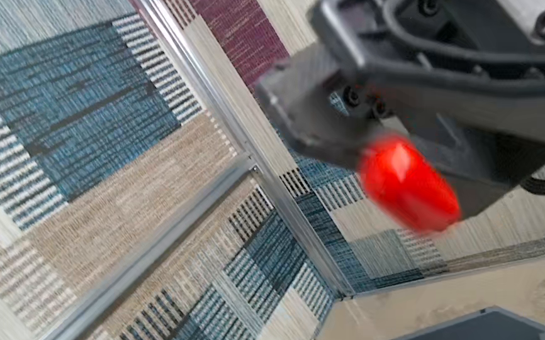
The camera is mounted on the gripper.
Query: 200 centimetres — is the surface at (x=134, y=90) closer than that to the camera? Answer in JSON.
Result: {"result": true}
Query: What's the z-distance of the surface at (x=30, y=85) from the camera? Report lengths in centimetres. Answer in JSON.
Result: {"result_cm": 70.3}
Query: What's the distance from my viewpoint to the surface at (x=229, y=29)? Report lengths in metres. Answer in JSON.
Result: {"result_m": 0.837}
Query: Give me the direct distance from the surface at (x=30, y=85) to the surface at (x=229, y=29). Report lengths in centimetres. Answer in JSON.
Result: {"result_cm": 32.8}
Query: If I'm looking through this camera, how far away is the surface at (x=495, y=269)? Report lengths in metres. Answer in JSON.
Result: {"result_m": 0.700}
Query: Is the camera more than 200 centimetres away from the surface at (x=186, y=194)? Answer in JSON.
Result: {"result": false}
